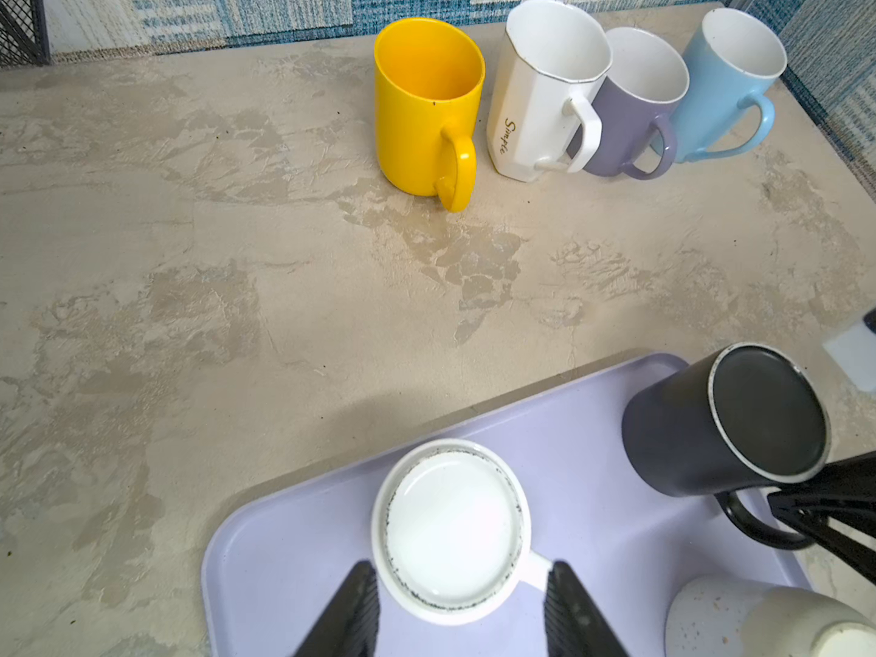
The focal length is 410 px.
Q1. Find: distance between gripper tips and the white mug seen at (x=556, y=49).
A1. Looks like 38.6 centimetres.

Q2. depth of the blue mug seen at (x=714, y=110)
A2. 37.5 centimetres, roughly.

Q3. Estimate the left/right move needed to align the gripper with the blue mug seen at (x=714, y=110).
A3. Roughly 23.4 centimetres right.

Q4. lateral delta fingertips to the yellow mug seen at (x=430, y=64)
A4. Just about 2.3 centimetres left.

Q5. what is distance of the yellow mug seen at (x=430, y=64) to the camera
A5. Looks like 32.9 centimetres.

Q6. To point my fingers straight at the yellow mug seen at (x=430, y=64), up or down in my image?
A6. Go up to aim at the yellow mug seen at (x=430, y=64).

